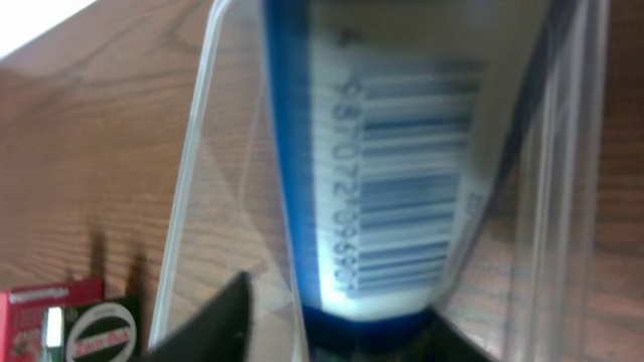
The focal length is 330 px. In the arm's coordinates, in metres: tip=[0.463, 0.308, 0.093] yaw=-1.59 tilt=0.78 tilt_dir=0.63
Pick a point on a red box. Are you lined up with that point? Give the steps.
Red box: pixel (25, 302)
Spot straight below the gripper: (412, 269)
Error right in the picture ≈ -0.297 m
Error up in the picture ≈ -0.038 m
Picture right, in the arm's axes = (cos(yaw), sin(yaw)) = (cos(-1.59), sin(-1.59)) = (-0.019, -1.000)
Picture up, in the arm's axes = (-sin(yaw), cos(yaw)) = (1.000, -0.019)
Move = error right × picture right + error up × picture up = -0.297 × (-0.019, -1.000) + (-0.038) × (1.000, -0.019) = (-0.032, 0.298) m
New position = tip + move = (0.463, 0.308) + (-0.032, 0.298) = (0.431, 0.606) m
Length of the move = √((-0.032)² + 0.298²) = 0.300 m
Lined up (within 0.02 m)? 0.300 ≥ 0.02, so no
